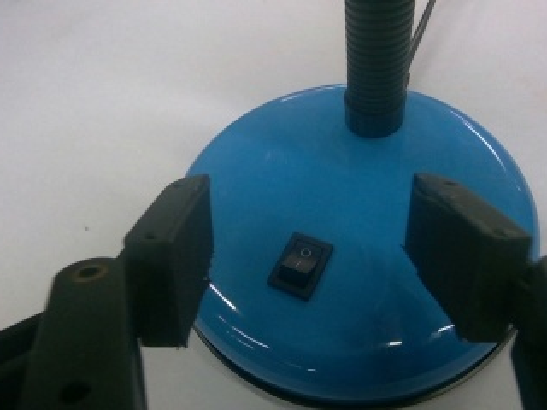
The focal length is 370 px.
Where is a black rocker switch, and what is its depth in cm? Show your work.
Location: (298, 270)
Opposite edges: (288, 291), (312, 238)
Span in the image = sqrt((312 - 288)^2 + (291 - 238)^2) = 58 px
Physical span ≈ 2.0 cm
Depth = focal length * physical span / span in the image = 370 * 2.0 / 58 = 12.8 cm
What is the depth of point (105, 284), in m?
0.065
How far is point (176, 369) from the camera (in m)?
0.133
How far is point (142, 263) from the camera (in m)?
0.071
